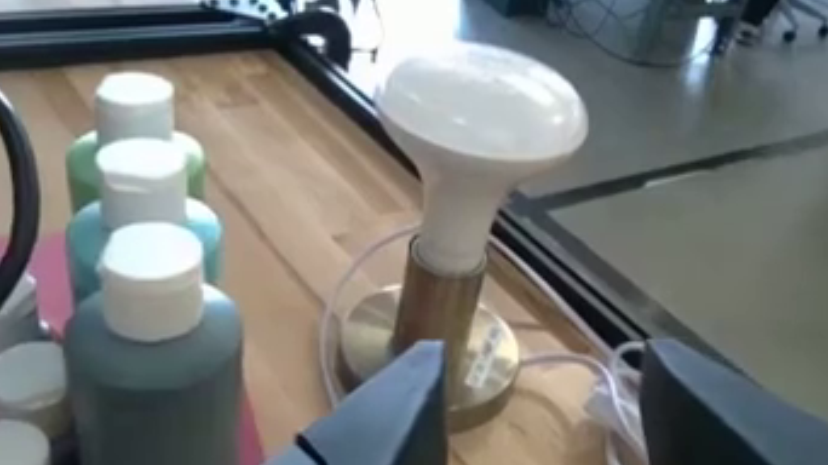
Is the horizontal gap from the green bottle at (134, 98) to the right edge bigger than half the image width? yes
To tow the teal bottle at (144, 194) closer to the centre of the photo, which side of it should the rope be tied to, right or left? right
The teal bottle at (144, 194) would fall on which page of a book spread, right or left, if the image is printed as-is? left
